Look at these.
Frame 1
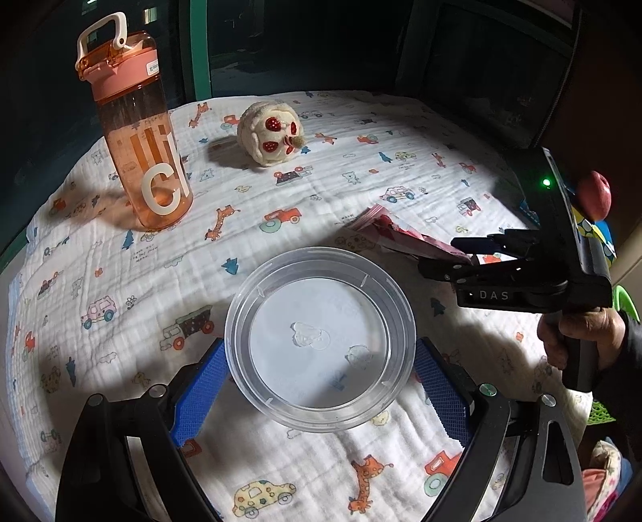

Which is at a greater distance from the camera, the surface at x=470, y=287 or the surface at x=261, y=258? surface at x=261, y=258
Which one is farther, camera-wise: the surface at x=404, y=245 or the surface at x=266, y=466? surface at x=404, y=245
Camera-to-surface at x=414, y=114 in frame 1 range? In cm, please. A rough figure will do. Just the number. 51
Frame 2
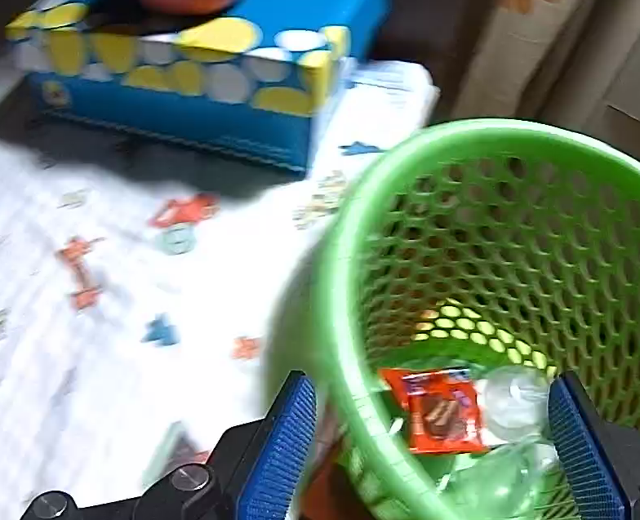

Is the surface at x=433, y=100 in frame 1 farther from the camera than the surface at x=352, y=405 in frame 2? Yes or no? yes
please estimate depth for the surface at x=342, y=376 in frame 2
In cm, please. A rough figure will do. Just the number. 18
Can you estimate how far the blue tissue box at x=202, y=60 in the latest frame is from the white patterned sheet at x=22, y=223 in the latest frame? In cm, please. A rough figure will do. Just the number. 15
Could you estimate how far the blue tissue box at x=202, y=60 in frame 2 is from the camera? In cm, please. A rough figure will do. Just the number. 24
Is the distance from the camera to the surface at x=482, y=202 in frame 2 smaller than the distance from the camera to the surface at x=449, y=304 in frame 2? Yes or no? yes
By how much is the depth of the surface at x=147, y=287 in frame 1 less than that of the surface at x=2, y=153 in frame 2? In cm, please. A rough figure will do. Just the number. 11
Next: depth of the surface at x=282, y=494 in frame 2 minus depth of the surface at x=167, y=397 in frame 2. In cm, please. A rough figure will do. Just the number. -13
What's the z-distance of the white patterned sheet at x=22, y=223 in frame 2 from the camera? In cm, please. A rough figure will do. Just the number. 28
